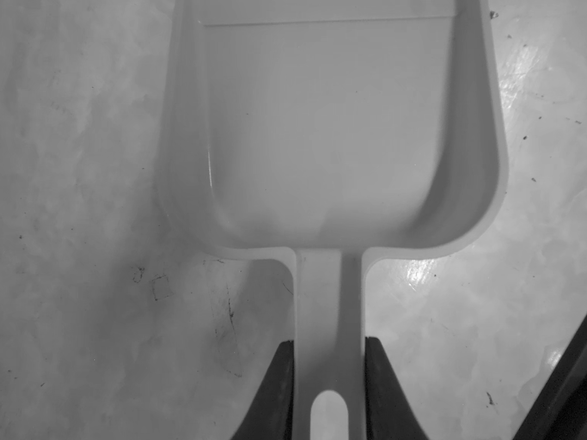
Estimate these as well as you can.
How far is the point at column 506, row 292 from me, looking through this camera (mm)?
131

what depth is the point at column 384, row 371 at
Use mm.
74

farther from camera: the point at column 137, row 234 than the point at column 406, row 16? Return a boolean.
true

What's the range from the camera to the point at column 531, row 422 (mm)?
142

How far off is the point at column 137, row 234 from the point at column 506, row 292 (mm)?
215

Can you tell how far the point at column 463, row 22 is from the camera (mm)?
117

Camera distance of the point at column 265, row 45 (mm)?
136

